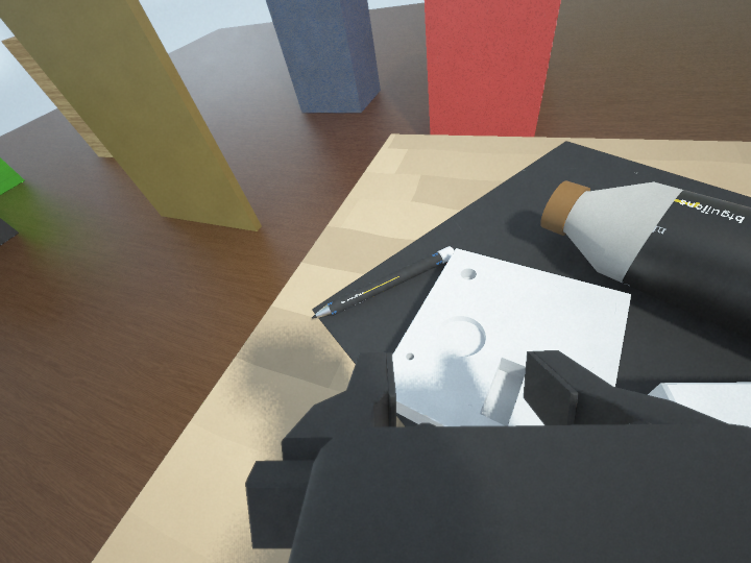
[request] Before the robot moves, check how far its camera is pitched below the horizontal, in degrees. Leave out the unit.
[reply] 48
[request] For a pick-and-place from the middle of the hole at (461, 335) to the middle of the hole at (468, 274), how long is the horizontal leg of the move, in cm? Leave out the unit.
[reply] 4.2
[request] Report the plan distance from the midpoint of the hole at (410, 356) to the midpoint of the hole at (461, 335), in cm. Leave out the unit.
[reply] 2.8
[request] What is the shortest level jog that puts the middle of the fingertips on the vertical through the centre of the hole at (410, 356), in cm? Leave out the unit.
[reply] 3.8
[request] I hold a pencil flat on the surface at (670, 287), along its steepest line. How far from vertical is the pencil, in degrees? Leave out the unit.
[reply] 4
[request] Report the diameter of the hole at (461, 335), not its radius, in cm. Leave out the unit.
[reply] 2.4
